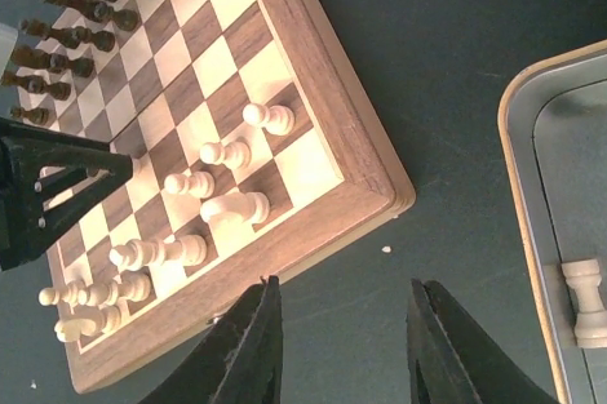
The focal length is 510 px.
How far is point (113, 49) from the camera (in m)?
0.373
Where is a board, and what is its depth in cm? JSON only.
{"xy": [235, 31], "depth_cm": 30.0}
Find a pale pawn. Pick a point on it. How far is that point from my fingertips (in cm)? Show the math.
Where the fingertips would meet: at (344, 309), depth ≈ 9.6 cm
Pale pawn: at (275, 119), depth ≈ 26.1 cm
Ahead = object depth − fingertip depth = 26.1 − 9.6 = 16.5 cm
Right of the fingertips ≈ -3.0 cm
Down from the fingertips ≈ -4.0 cm
Distance = √(ahead² + right² + down²) = √(16.5² + (-3.0)² + (-4.0)²) = 17.2 cm
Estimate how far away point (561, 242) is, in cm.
20.6
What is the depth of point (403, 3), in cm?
26.7
